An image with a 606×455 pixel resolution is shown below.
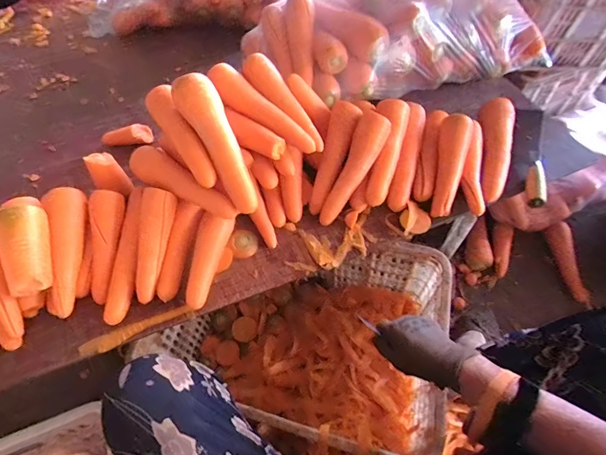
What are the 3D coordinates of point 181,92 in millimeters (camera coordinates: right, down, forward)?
(-186, -207, 552)

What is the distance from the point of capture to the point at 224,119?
1.827ft

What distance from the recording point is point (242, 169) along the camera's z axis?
1.825 feet

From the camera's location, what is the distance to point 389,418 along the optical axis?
0.67m

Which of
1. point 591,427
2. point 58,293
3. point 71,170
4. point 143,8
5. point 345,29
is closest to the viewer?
point 591,427

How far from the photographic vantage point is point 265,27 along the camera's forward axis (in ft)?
2.31

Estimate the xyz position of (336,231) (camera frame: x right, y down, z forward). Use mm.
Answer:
(59, 6, 636)

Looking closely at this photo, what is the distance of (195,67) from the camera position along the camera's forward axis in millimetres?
906

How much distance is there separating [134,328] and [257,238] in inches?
9.31

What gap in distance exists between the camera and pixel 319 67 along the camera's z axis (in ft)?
2.19

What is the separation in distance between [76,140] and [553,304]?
45.20 inches

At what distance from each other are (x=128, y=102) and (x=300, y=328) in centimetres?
65.9

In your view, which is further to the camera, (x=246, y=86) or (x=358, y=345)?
(x=358, y=345)

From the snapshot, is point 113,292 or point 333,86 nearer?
point 113,292

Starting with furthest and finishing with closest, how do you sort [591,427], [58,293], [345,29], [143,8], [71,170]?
1. [143,8]
2. [71,170]
3. [345,29]
4. [58,293]
5. [591,427]

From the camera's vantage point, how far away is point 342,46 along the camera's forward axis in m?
0.63

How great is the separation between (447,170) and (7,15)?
4.425ft

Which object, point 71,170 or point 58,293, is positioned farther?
point 71,170

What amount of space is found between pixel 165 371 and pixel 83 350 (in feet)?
0.58

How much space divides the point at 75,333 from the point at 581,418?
2.167 ft

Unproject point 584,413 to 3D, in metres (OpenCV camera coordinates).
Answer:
(0.305, 0.201, 0.390)

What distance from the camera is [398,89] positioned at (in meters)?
0.77

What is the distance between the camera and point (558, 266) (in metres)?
0.90
